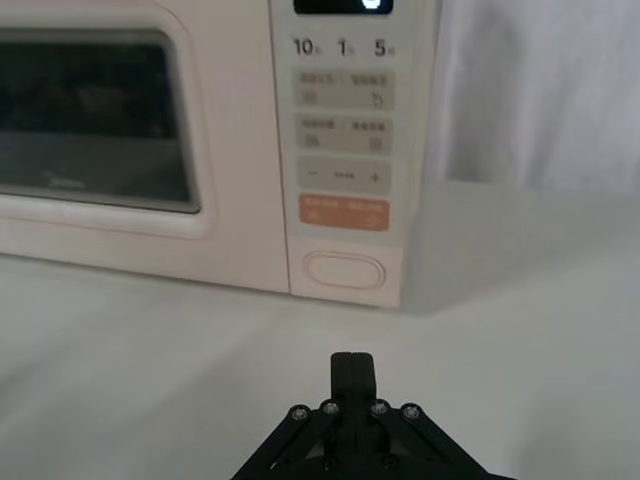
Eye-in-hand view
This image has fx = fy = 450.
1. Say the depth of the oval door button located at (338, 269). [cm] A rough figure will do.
32
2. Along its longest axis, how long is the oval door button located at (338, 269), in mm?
56
